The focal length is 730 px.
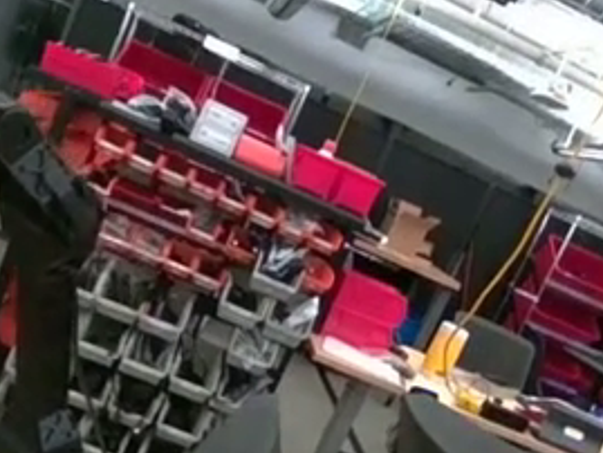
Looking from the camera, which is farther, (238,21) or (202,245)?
(238,21)

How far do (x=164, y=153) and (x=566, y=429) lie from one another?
1.634 m

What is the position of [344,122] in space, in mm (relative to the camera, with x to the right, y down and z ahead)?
(286, -713, 5160)

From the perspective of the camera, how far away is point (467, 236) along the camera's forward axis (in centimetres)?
519.6

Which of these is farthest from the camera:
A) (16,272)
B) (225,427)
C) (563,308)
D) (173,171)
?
(563,308)

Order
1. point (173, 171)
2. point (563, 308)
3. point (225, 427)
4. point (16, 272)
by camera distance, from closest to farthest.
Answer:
point (225, 427) → point (16, 272) → point (173, 171) → point (563, 308)

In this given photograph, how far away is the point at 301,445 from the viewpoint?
3.340m

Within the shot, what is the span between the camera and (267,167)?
2.288m

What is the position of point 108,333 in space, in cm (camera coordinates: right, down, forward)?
(-61.1, 33.6, 224.2)

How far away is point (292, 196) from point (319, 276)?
10.85 inches

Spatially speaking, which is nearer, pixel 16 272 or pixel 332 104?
pixel 16 272

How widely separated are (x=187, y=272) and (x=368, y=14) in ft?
11.310

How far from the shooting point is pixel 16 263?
602 mm

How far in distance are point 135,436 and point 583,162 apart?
159.72 inches

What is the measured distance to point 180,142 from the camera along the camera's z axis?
2.243m

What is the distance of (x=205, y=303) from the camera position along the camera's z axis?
2.295 metres

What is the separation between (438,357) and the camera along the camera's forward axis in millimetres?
2679

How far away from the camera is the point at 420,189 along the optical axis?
5179 millimetres

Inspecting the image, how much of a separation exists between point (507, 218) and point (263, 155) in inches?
129.56

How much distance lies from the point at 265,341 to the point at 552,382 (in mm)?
3078

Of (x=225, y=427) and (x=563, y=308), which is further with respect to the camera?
(x=563, y=308)

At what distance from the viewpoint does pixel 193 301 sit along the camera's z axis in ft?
7.513

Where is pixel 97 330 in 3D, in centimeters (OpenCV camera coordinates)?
(-64.4, 32.8, 223.4)
